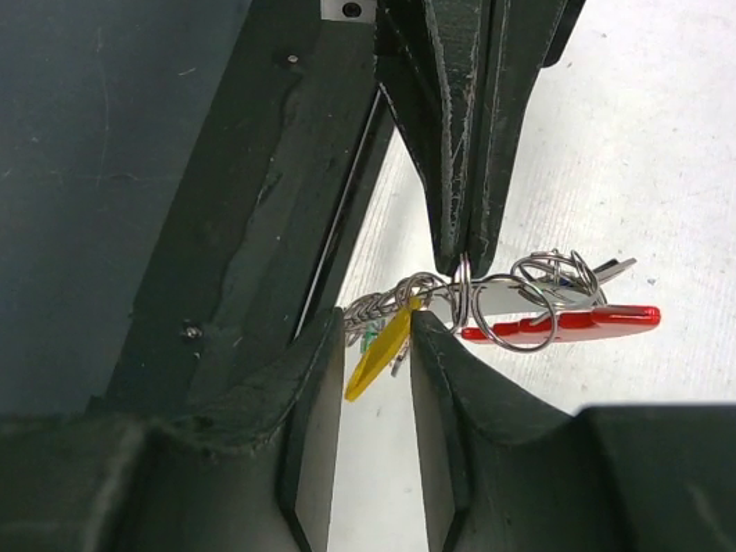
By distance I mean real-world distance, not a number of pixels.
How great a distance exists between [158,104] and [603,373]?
423 millimetres

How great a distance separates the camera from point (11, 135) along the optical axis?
486 mm

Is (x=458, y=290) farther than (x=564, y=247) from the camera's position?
No

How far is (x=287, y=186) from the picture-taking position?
44.5 centimetres

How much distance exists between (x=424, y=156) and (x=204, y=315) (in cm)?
32.5

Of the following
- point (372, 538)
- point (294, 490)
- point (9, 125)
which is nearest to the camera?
point (294, 490)

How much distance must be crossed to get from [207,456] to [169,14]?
1.761 feet

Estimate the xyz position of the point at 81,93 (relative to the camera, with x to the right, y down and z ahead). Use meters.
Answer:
(-0.256, -0.163, 0.484)

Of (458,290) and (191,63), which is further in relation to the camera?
(191,63)

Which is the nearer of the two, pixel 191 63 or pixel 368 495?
pixel 368 495

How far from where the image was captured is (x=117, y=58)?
48.6 centimetres

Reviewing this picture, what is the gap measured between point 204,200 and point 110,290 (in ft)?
0.346

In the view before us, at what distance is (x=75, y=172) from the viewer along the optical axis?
0.471 m

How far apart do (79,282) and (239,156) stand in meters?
0.167

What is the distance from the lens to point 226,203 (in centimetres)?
44.9

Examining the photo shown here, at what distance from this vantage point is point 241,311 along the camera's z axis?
0.433m

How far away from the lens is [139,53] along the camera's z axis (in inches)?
19.06

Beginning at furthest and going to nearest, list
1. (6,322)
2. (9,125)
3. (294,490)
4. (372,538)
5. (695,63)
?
(9,125), (6,322), (695,63), (372,538), (294,490)

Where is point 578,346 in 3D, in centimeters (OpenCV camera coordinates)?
(15.4, 5.1, 39.7)

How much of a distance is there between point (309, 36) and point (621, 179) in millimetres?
284

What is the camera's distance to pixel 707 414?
34mm

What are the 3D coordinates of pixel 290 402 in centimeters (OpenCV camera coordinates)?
(-1.2, 1.9, 8.5)

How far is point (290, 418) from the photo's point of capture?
7.8 centimetres
